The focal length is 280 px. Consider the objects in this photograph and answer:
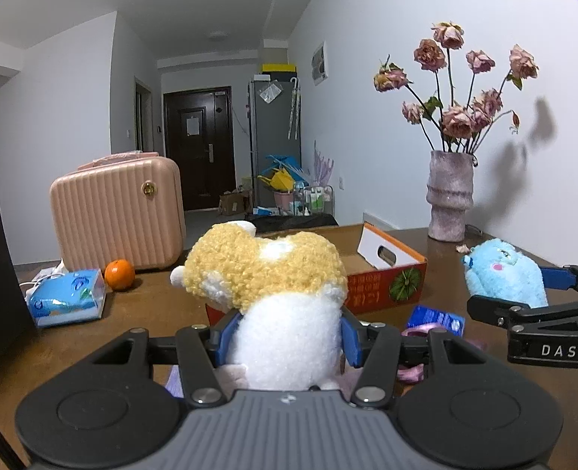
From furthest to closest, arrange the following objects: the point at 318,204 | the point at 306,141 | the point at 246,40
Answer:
1. the point at 246,40
2. the point at 306,141
3. the point at 318,204

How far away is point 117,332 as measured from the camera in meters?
0.346

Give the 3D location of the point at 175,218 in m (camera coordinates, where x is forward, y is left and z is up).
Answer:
(0.552, 0.235, 0.036)

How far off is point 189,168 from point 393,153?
4.033m

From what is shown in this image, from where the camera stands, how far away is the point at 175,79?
398.5 centimetres

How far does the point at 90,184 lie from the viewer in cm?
46.3

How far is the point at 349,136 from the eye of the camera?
1.804 meters

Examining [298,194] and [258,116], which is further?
[258,116]

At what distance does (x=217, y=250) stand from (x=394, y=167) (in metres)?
1.344

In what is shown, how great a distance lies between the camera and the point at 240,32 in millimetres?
3092

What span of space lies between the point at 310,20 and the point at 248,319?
298.4 cm

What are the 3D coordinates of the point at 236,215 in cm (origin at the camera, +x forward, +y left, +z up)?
(429.2, 81.1, 31.0)

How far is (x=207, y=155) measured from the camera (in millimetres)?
4586

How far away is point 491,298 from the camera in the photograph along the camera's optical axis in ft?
0.495

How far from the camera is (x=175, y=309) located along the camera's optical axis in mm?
416

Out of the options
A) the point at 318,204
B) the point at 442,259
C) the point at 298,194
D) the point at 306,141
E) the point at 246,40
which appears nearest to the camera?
the point at 442,259

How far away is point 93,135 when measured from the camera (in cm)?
214.9

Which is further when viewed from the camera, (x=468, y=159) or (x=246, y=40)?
(x=246, y=40)

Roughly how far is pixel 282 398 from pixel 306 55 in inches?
120.34

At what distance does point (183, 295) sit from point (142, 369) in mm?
421

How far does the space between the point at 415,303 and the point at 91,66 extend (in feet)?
10.532

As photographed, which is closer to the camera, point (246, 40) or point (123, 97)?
point (123, 97)

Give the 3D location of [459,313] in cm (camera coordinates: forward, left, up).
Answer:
(36.6, -26.6, -12.0)
